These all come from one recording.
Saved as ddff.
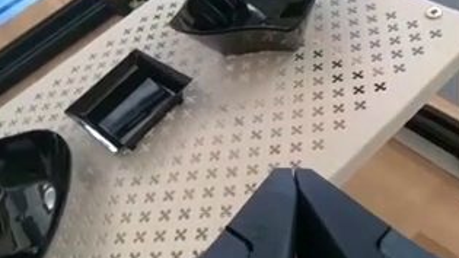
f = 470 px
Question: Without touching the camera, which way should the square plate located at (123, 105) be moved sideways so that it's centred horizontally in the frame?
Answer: right

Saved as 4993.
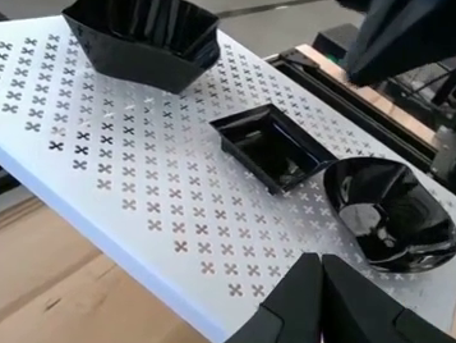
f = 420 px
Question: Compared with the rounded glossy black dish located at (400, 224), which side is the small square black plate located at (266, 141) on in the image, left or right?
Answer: left

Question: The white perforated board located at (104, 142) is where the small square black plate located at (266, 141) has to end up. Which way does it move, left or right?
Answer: left

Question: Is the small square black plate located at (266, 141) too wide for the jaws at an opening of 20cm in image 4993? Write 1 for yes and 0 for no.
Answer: 0

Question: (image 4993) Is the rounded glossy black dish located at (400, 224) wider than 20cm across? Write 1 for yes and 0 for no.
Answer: 0

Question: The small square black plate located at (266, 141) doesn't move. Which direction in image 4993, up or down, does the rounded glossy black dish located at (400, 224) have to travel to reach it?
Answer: up

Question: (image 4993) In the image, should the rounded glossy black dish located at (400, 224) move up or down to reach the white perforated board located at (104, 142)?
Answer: up

